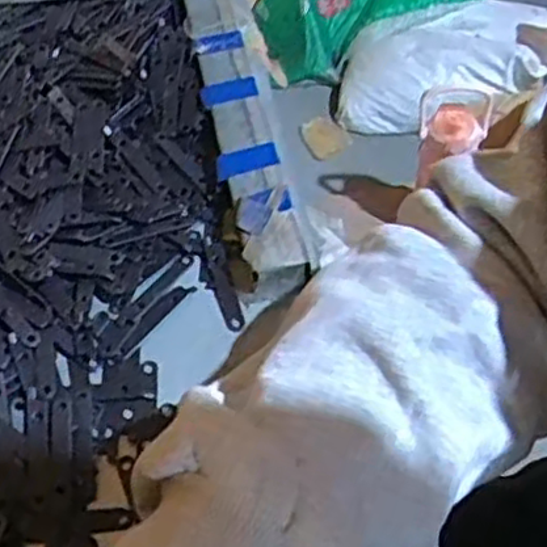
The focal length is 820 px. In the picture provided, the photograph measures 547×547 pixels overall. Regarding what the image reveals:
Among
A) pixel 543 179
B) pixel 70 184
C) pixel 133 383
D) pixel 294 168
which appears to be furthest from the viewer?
pixel 294 168

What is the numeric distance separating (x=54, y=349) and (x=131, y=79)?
174 millimetres

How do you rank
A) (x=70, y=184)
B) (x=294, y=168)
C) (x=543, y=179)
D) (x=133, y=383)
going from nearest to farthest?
(x=543, y=179) → (x=133, y=383) → (x=70, y=184) → (x=294, y=168)

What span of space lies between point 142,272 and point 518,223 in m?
0.18

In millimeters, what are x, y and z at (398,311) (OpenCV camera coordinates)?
(47, 14, 314)

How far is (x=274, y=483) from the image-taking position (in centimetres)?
26.2

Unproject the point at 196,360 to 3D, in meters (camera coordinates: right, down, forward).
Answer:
(-0.036, 0.041, 0.388)

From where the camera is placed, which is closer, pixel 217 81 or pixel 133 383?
pixel 133 383

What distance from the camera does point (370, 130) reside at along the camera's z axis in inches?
65.15

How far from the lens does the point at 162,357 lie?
0.39 metres

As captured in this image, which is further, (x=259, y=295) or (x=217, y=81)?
(x=217, y=81)

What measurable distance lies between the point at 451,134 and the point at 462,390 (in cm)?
102.6

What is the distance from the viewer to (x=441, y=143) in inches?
50.47

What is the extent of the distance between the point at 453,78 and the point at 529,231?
4.298ft

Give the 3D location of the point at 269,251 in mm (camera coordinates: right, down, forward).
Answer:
(-2, -11, 396)

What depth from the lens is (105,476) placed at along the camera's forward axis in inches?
14.07

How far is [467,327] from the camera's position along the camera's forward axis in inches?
12.13

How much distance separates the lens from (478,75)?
1.56 meters

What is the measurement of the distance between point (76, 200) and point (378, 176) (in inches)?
48.30

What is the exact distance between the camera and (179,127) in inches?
18.18

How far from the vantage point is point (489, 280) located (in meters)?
0.32

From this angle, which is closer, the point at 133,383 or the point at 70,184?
the point at 133,383

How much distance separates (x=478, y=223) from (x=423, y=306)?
43 mm
